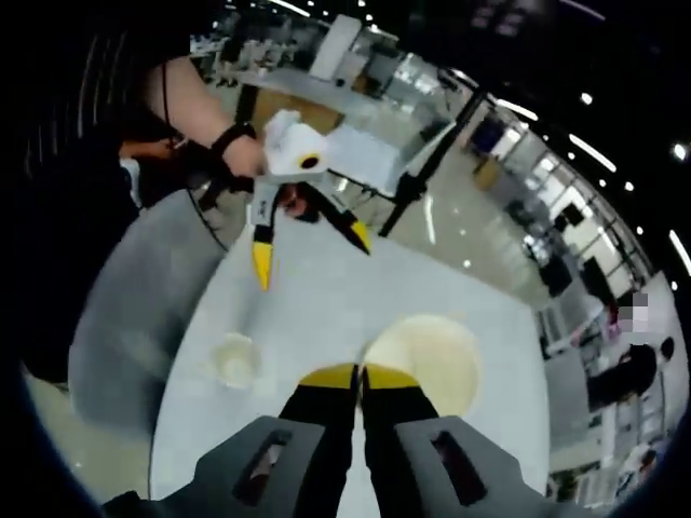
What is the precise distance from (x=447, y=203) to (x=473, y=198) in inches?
49.18

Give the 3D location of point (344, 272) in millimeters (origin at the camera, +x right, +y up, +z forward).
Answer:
(-30, -23, 545)

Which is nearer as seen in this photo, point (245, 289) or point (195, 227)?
point (195, 227)

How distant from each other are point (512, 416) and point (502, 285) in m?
2.759

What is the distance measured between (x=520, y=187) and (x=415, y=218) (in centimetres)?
382.9

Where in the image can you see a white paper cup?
(431, 364)

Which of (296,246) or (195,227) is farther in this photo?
(296,246)

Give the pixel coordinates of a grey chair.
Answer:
(129, 313)

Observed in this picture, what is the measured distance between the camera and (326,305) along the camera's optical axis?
1.550ft

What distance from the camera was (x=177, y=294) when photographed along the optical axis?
323mm

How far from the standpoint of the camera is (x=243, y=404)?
11.42 inches

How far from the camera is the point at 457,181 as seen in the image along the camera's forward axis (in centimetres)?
428.8

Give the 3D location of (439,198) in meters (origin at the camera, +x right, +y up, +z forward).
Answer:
(1.316, 1.042, 3.418)

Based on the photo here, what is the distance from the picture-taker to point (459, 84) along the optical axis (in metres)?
4.380

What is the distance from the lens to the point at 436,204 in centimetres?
322.8

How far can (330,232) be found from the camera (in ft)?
1.988

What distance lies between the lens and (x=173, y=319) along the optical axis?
31.4 centimetres

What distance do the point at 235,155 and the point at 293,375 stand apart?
1.216ft

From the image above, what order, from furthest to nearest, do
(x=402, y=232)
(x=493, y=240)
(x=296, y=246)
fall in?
1. (x=493, y=240)
2. (x=402, y=232)
3. (x=296, y=246)
